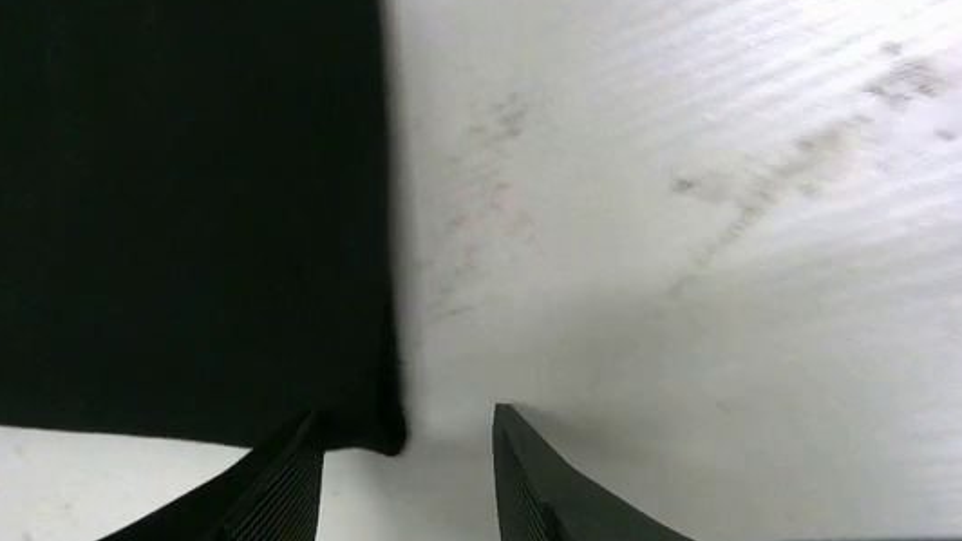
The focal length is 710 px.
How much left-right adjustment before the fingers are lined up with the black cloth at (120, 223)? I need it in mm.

Left 79 mm.

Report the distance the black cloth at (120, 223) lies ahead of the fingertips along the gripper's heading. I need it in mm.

66 mm.

